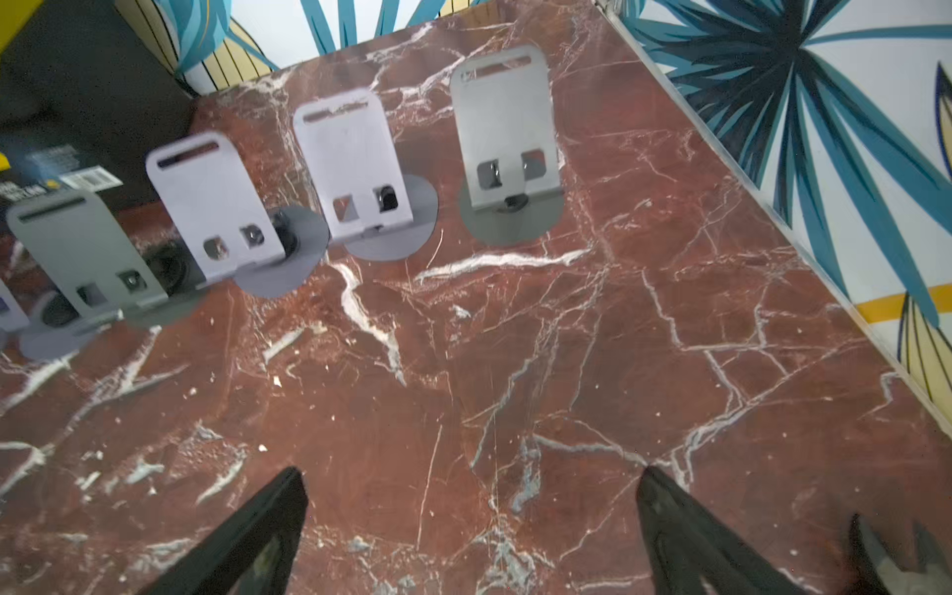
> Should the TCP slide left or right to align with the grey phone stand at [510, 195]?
right
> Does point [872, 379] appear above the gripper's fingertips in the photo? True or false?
true
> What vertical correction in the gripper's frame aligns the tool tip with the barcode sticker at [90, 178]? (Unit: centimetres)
4.0 up
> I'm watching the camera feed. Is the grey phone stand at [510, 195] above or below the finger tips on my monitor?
above
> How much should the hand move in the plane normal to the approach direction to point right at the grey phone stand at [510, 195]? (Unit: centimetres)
2.7 to the right; 4.3 up
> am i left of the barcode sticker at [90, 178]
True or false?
false
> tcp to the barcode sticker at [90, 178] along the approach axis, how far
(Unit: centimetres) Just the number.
24.2
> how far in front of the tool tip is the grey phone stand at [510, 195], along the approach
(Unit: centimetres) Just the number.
16.2
